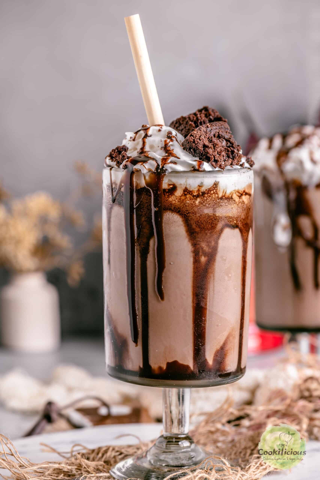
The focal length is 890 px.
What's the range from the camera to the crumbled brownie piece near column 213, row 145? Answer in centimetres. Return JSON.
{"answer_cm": 47.4}
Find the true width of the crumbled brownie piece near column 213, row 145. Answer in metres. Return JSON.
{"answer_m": 0.031}
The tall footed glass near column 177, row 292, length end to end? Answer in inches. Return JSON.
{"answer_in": 6.4}
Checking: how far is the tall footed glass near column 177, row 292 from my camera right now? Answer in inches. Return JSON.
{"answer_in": 18.5}
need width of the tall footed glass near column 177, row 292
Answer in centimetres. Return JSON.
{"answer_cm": 7.7}
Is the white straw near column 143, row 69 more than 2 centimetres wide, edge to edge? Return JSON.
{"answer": false}
